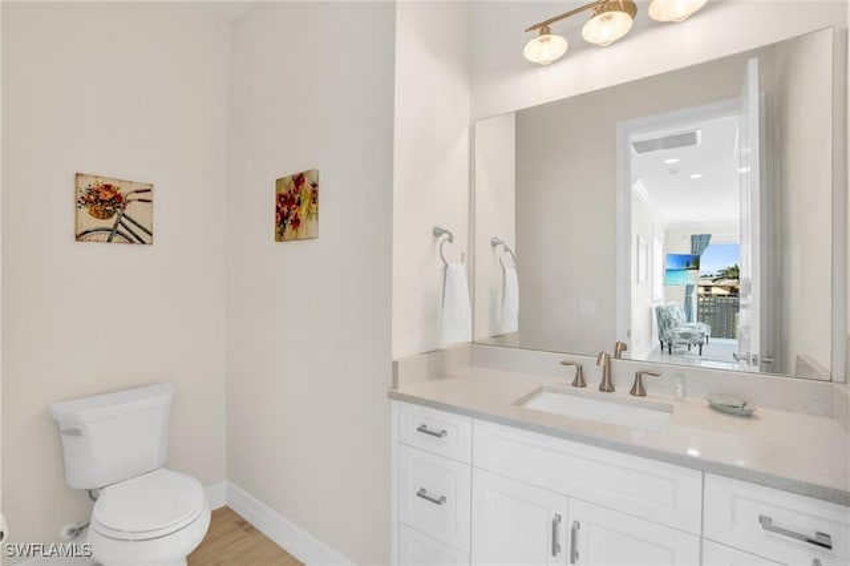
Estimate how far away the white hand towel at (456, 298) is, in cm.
175.4
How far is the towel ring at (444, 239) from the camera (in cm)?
184.1
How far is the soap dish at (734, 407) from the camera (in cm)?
128.1
